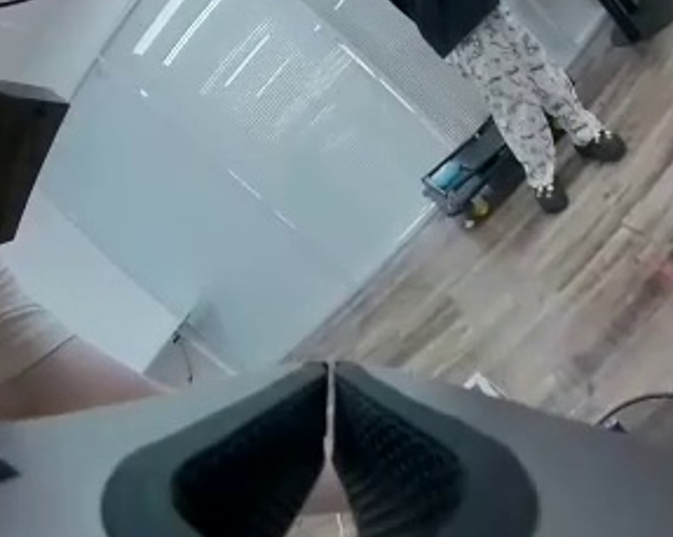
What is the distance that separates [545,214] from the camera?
129.7 centimetres

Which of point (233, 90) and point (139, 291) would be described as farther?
point (139, 291)

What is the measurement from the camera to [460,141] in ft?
6.68

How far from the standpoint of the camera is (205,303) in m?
2.50

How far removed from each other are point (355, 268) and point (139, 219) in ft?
5.02

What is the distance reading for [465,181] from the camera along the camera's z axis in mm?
1629

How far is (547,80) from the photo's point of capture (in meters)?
1.09

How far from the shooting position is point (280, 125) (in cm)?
200.1

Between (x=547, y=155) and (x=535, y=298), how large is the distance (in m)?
0.56

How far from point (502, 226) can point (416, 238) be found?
753 millimetres

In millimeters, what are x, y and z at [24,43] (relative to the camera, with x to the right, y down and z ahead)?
(-2326, -1521, 1730)

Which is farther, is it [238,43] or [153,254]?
[153,254]

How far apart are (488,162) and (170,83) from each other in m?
1.95

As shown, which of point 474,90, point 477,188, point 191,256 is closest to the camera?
point 477,188

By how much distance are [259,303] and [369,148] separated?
1.30m

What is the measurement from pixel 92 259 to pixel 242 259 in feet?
3.85

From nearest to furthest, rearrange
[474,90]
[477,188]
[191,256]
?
[477,188], [474,90], [191,256]

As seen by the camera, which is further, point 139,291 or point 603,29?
point 139,291

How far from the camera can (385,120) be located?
198.5 cm

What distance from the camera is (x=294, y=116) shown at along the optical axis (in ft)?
6.49

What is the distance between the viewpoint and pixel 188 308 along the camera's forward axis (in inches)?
99.02

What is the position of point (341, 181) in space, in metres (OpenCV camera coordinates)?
(0.031, -0.532, 2.135)

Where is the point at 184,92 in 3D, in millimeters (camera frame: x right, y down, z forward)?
(-970, -1072, 1924)
